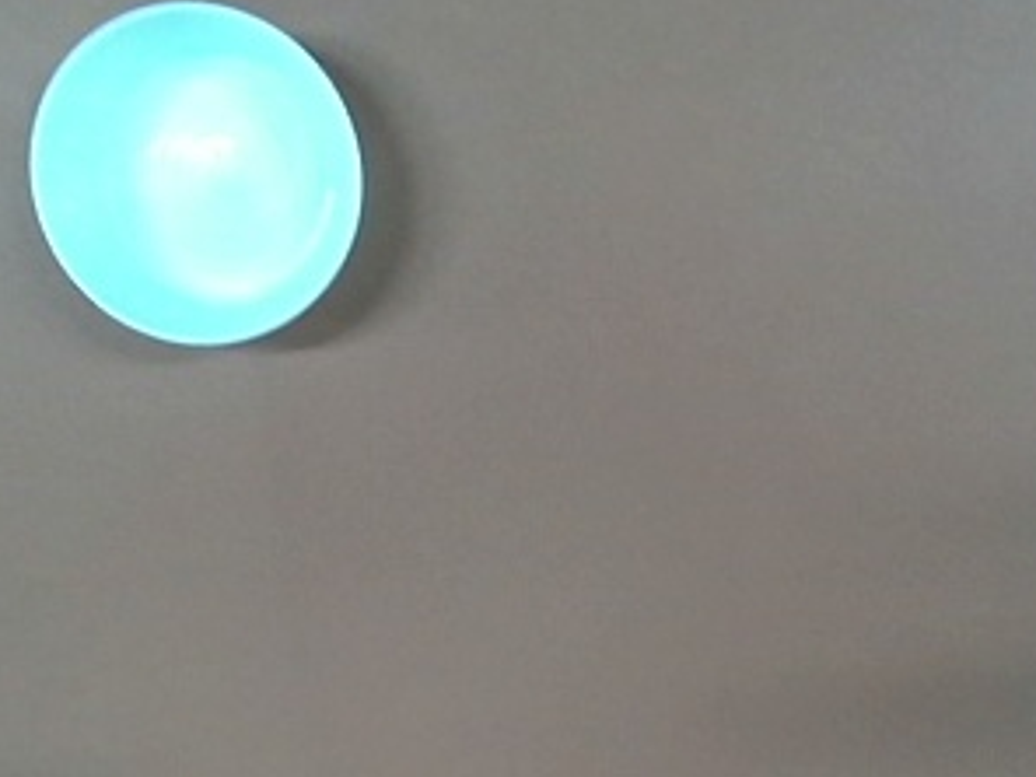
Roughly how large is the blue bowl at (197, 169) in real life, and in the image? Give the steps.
True size ≈ 12.2 cm
Edges: (196, 5), (196, 344)
Size in the image = 344 - 5 = 339 px
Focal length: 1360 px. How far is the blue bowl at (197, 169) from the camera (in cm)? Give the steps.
Depth = focal length · true size / size in the image = 1360 · 12.2 / 339 = 48.9 cm
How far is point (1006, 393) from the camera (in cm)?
55.2
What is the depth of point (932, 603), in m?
0.57
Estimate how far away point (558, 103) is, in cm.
52.6
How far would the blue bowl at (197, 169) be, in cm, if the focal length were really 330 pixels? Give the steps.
Depth = focal length · true size / size in the image = 330 · 12.2 / 339 = 11.9 cm
